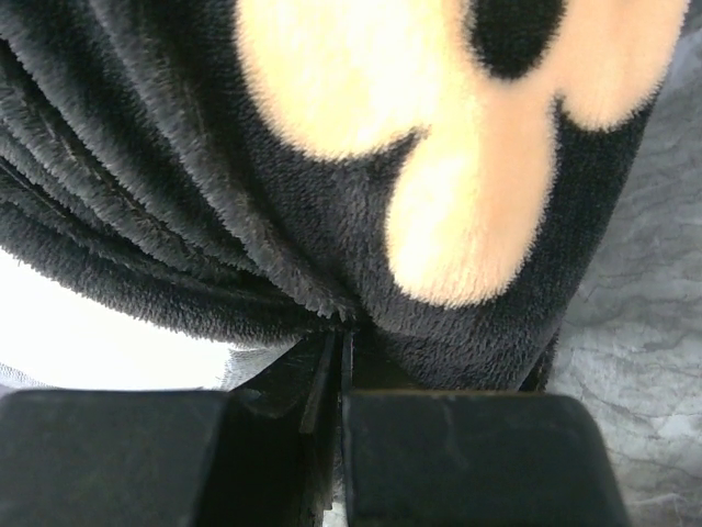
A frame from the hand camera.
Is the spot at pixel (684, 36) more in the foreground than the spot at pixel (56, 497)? nope
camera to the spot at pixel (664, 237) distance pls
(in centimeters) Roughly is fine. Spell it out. sixteen centimetres
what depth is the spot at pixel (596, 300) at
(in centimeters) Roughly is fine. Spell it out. eighteen centimetres
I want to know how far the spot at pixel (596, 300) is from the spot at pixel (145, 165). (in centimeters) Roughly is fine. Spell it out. seventeen centimetres
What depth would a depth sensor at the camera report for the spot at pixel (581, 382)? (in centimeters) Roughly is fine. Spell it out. nineteen centimetres
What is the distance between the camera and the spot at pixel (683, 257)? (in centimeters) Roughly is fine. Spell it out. sixteen centimetres
